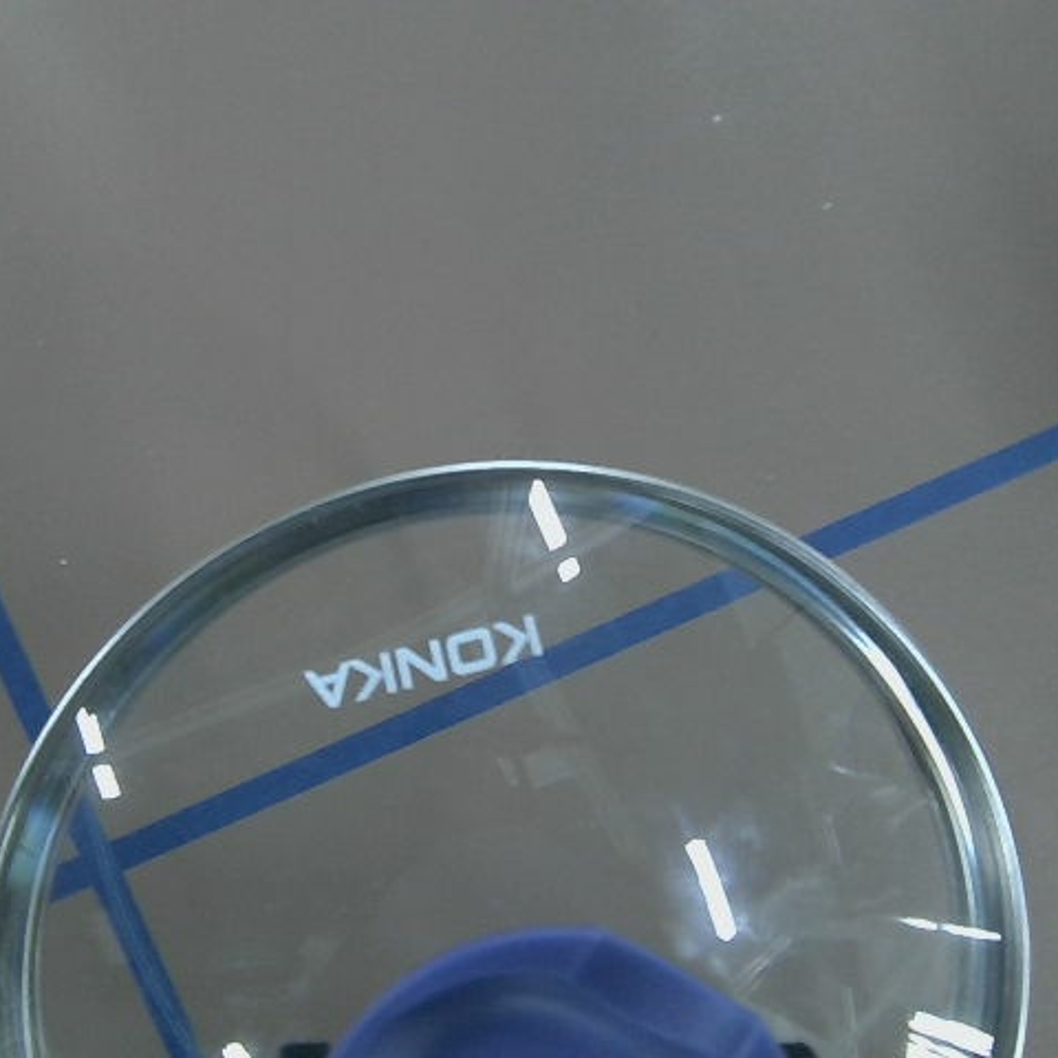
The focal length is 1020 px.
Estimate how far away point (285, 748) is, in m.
0.315
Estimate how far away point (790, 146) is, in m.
0.320
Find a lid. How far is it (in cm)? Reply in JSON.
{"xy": [461, 706], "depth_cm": 31.5}
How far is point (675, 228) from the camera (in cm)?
31.9
